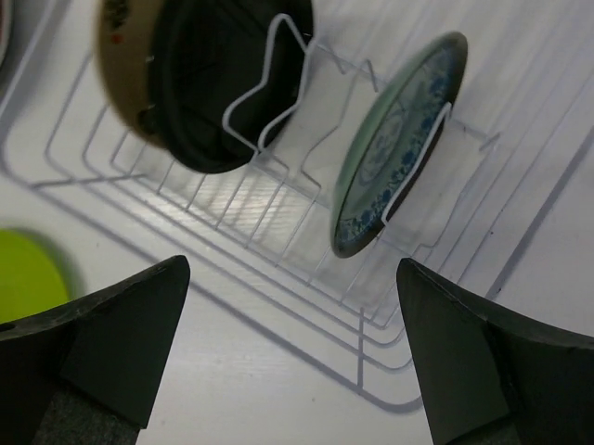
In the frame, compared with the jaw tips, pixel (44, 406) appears lower.
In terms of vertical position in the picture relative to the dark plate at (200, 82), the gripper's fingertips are further down.
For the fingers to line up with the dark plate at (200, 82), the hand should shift 6.1 centimetres to the left.
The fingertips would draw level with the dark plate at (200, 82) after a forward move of 13.0 centimetres.
